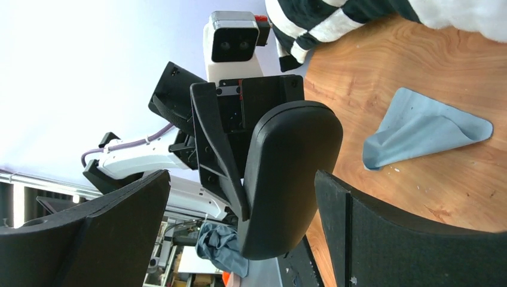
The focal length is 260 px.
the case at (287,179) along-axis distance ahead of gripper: 7 millimetres.
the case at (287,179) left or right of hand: Right.
